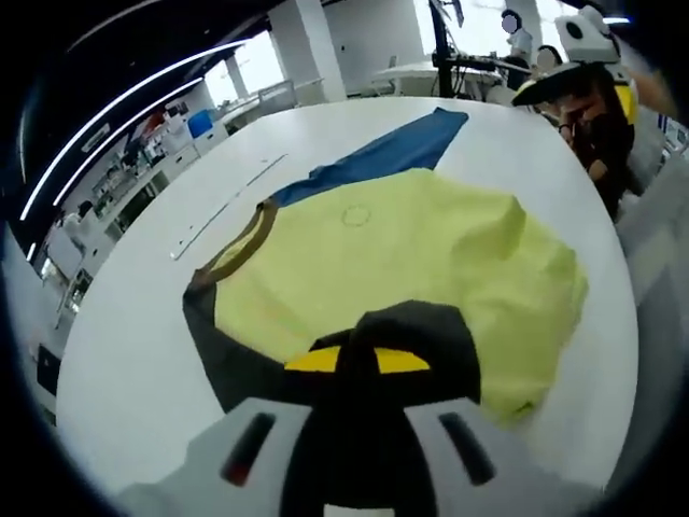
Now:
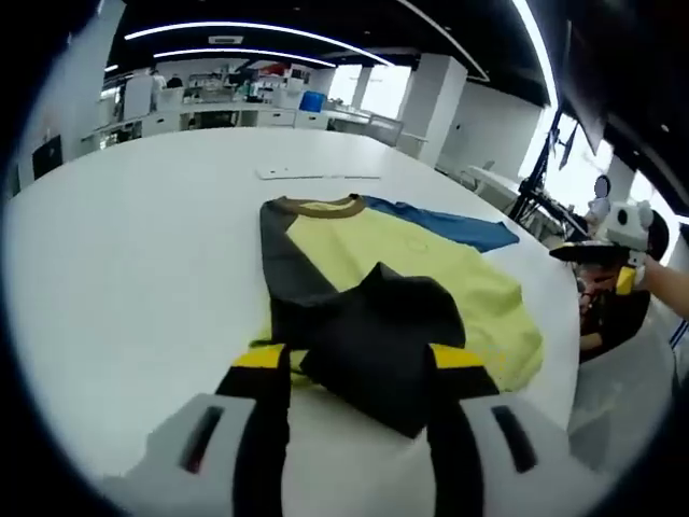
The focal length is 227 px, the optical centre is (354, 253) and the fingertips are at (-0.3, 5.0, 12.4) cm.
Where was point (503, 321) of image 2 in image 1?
[515, 261]
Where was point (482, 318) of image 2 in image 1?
[487, 279]
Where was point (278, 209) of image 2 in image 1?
[195, 296]
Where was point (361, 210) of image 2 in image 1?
[274, 219]
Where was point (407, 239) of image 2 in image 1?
[341, 213]
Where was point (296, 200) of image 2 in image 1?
[207, 266]
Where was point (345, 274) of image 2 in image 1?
[282, 333]
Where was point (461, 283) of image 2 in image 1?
[436, 236]
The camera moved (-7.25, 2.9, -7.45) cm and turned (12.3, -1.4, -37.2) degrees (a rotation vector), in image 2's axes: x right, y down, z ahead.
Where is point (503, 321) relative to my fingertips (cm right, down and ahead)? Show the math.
In image 1: (515, 261)
Lens distortion: large, but it has little effect on this depth
With the camera's turn undone = (515, 261) rotated by (-12.3, 1.4, 37.2) degrees = (479, 417)
Parallax in y = 417 - 321 = 96 px
Pixels from centre = 417 - 253 = 164 px
Depth = (focal length * move down - pixels from centre * move ahead) / parallax = (227 * 2.9 - 164 * (-7.45)) / 96 = (658.3 - (-1221.8)) / 96 = 1880.1 / 96 = 19.6 cm
Right of the camera: about 15.8 cm
Down from the camera: about 7.3 cm
From the fingertips = (right, down, depth) - fingertips = (15.8, 7.3, 19.6) - (-0.3, 5.0, 12.4) = (16.1, 2.3, 7.2) cm
Would the fingertips close on that exact spot? no
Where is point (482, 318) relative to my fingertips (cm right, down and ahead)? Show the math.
In image 1: (487, 279)
Lens distortion: large, but it has little effect on this depth
With the camera's turn undone = (487, 279) rotated by (-12.3, 1.4, 37.2) degrees = (443, 415)
Parallax in y = 415 - 318 = 97 px
Pixels from centre = 415 - 253 = 162 px
Depth = (focal length * move down - pixels from centre * move ahead) / parallax = (227 * 2.9 - 162 * (-7.45)) / 97 = (658.3 - (-1206.9)) / 97 = 1865.2 / 97 = 19.2 cm
Right of the camera: about 12.6 cm
Down from the camera: about 6.4 cm
From the fingertips = (right, down, depth) - fingertips = (12.6, 6.4, 19.2) - (-0.3, 5.0, 12.4) = (12.9, 1.4, 6.8) cm
Would the fingertips close on that exact spot? no
